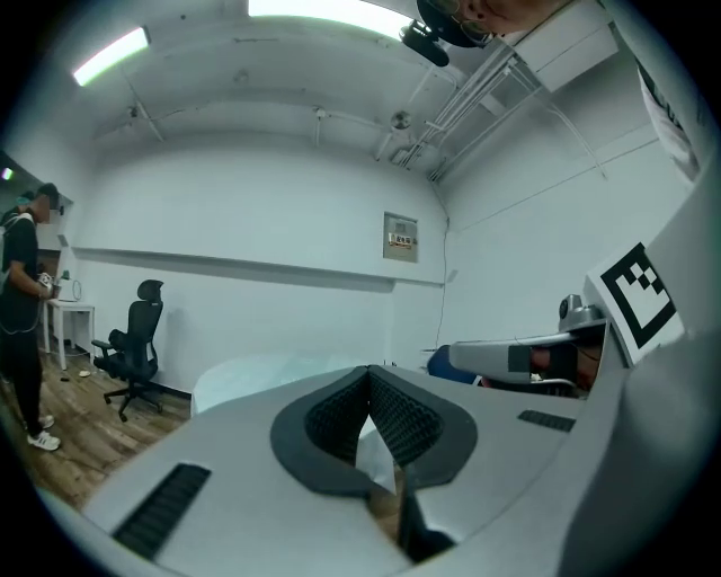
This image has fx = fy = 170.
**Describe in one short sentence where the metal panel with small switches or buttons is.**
It is on the white wall, near the corner of the room.

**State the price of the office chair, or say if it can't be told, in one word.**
Unknown

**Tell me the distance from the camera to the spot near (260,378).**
The spot near (260,378) has a depth from the camera of 2.3ft.

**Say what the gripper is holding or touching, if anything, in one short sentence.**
The gripper seems to have a piece of white material between or just beyond its fingers, but it's unclear whether it is holding it.

